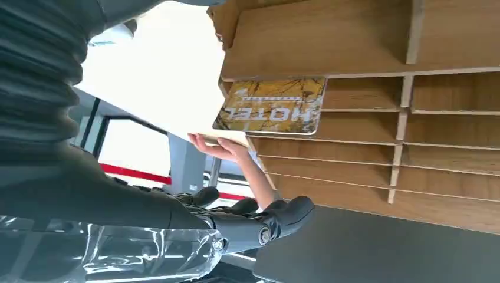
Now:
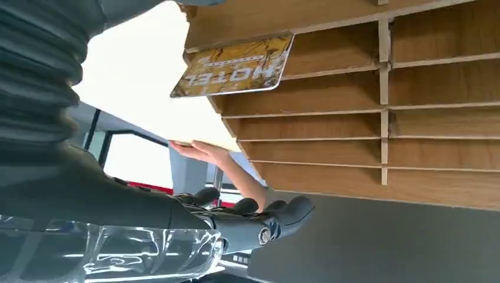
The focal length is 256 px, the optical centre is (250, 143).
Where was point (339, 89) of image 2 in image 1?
[359, 121]
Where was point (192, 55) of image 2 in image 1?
[229, 84]
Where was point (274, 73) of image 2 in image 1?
[311, 118]
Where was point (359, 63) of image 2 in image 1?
[382, 106]
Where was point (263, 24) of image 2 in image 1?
[299, 65]
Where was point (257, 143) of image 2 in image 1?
[275, 158]
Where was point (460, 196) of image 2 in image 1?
[459, 219]
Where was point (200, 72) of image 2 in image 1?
[240, 105]
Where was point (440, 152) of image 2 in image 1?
[444, 181]
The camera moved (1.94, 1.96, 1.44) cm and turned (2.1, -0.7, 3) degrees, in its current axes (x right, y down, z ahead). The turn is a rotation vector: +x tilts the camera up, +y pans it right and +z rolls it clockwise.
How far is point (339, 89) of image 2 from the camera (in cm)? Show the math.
Match in image 1: (359, 121)
Lens distortion: small
With the camera's turn undone = (359, 121) rotated by (-2.1, 0.7, -3) degrees = (361, 125)
Shift in y = 125 - 89 = 36 px
Pixels from centre = 125 - 143 = -18 px
Depth = (focal length * move down - pixels from centre * move ahead) / shift = (256 * 1.96 - (-18) * 1.44) / 36 = (501.76 - (-25.92)) / 36 = 527.68 / 36 = 14.7 cm
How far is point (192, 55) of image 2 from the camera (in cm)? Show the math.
Match in image 1: (229, 84)
Lens distortion: small
With the camera's turn undone = (229, 84) rotated by (-2.1, 0.7, -3) degrees = (230, 95)
Shift in y = 95 - 55 = 40 px
Pixels from centre = 95 - 143 = -48 px
Depth = (focal length * move down - pixels from centre * move ahead) / shift = (256 * 1.96 - (-48) * 1.44) / 40 = (501.76 - (-69.12)) / 40 = 570.88 / 40 = 14.3 cm
